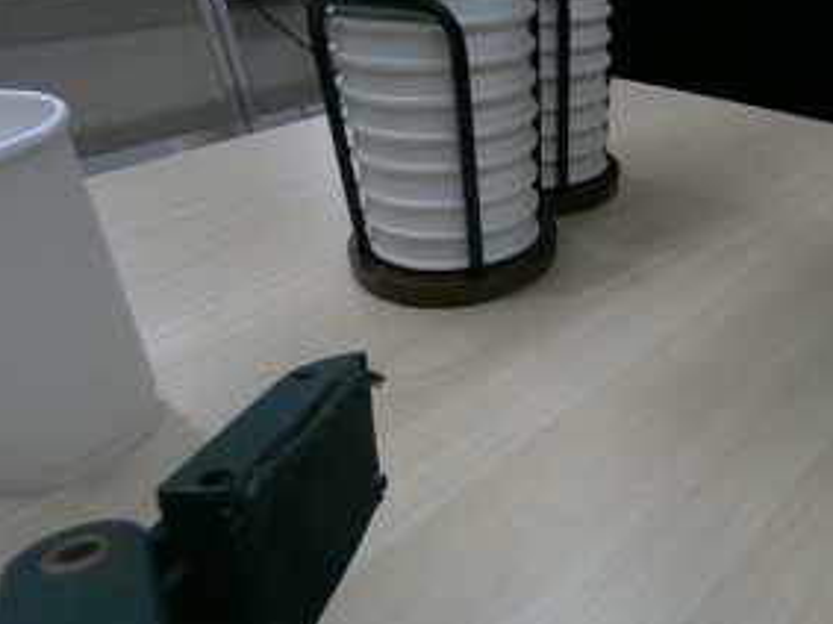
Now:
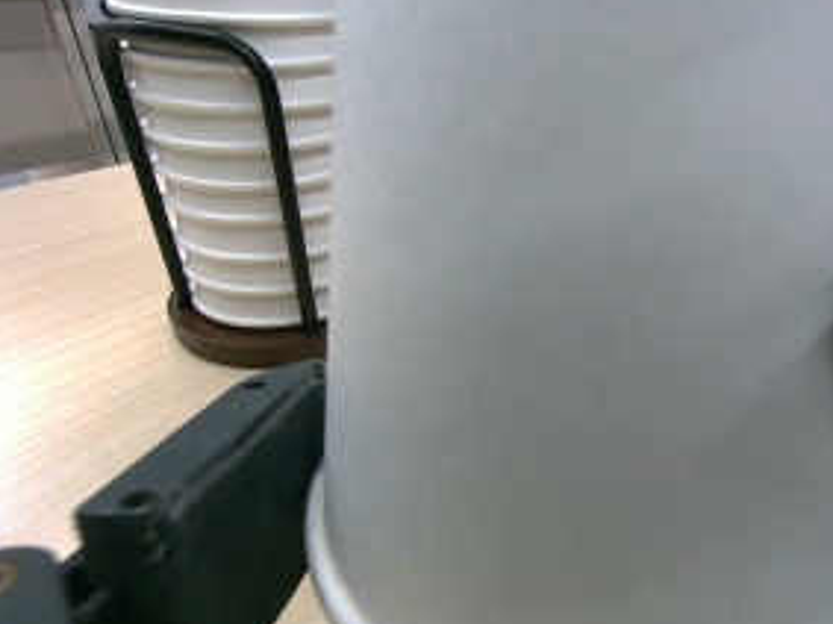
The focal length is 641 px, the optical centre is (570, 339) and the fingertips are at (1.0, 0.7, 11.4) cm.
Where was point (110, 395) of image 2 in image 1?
[305, 330]
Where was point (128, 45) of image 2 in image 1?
[332, 10]
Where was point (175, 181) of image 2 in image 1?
[364, 133]
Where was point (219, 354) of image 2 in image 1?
[396, 294]
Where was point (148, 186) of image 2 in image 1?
[339, 140]
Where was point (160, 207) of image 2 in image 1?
[347, 159]
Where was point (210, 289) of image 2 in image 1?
[389, 234]
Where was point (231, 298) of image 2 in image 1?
[407, 243]
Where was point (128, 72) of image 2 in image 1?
[330, 34]
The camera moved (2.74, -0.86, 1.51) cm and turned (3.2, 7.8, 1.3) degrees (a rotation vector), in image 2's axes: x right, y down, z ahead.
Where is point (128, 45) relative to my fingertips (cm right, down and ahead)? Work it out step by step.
In image 1: (332, 10)
Lens distortion: small
Corrected for the turn = (332, 10) rotated by (-3.2, -7.8, -1.3) degrees = (228, 42)
Shift in x = 228 − 128 = 100 px
Pixels from centre = 228 − 570 = -342 px
Depth = (focal length × move right − pixels from centre × move ahead) / shift = (641 × 2.74 − (-342) × 1.51) / 100 = (1756.34 − (-516.42)) / 100 = 2272.76 / 100 = 22.7 cm
Right of the camera ≈ -15.8 cm
Down from the camera ≈ -10.6 cm
From the fingertips = (right, down, depth) − fingertips = (-15.8, -10.6, 22.7) − (1.0, 0.7, 11.4) = (-16.8, -11.3, 11.3) cm
Would closing now pinch that exact spot? no
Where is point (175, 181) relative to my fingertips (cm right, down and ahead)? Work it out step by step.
In image 1: (364, 133)
Lens distortion: small
Corrected for the turn = (364, 133) rotated by (-3.2, -7.8, -1.3) degrees = (263, 168)
Shift in x = 263 − 175 = 88 px
Pixels from centre = 263 − 570 = -307 px
Depth = (focal length × move right − pixels from centre × move ahead) / shift = (641 × 2.74 − (-307) × 1.51) / 88 = (1756.34 − (-463.57)) / 88 = 2219.91 / 88 = 25.2 cm
Right of the camera ≈ -15.7 cm
Down from the camera ≈ -6.3 cm
From the fingertips = (right, down, depth) − fingertips = (-15.7, -6.3, 25.2) − (1.0, 0.7, 11.4) = (-16.7, -7.0, 13.8) cm
Would closing now pinch that exact spot? no
